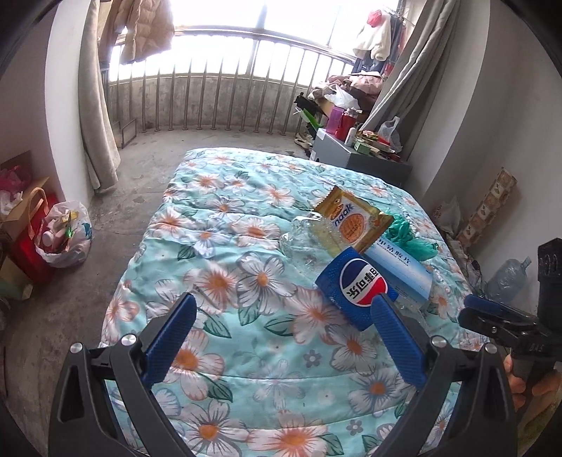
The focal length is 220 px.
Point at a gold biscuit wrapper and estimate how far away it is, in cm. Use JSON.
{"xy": [360, 223], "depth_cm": 26.6}
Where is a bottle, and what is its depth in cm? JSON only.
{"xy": [350, 138], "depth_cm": 99.4}
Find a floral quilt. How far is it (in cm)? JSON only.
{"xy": [270, 373], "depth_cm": 16.9}
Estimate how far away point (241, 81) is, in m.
1.630
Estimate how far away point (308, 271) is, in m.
0.265
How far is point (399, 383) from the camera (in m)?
0.175
